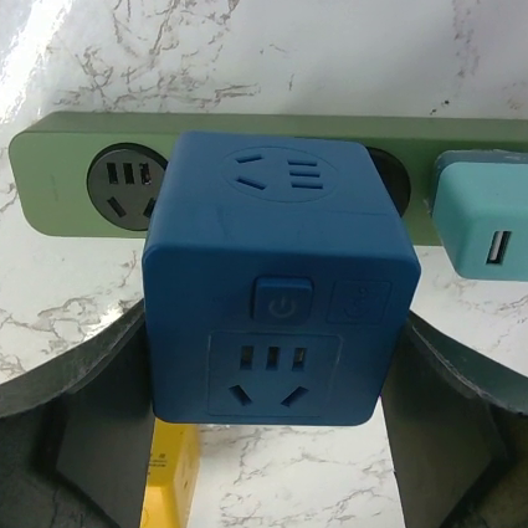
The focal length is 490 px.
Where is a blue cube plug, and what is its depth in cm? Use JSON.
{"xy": [281, 264], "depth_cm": 10.0}
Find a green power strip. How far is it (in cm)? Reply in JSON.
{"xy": [51, 157], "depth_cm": 18.7}
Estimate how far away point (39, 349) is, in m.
0.272
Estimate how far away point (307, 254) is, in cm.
9.9
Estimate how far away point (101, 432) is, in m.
0.090
